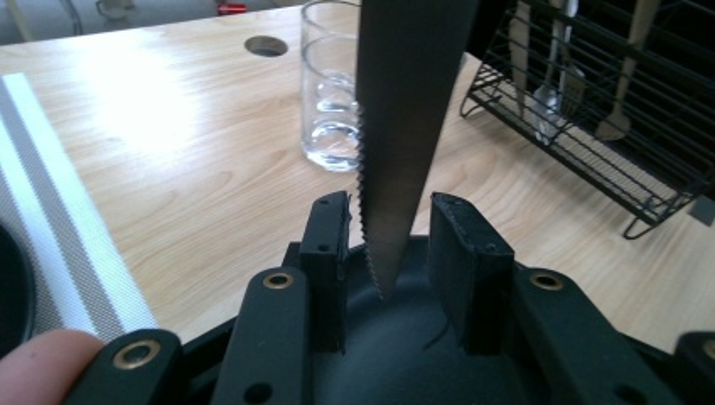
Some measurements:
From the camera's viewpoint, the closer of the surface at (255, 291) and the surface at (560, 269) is the surface at (255, 291).
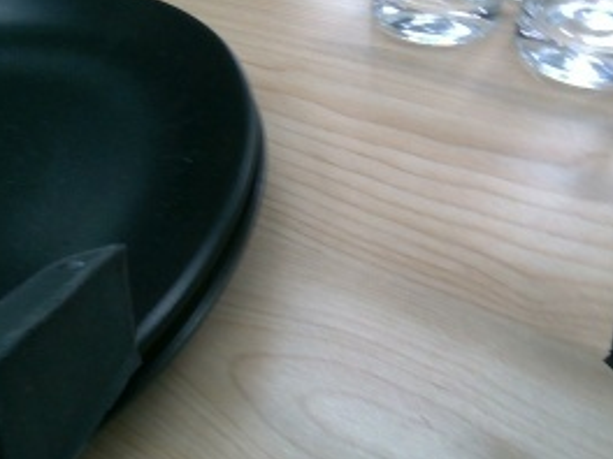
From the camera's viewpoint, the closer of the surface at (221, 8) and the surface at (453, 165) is the surface at (453, 165).
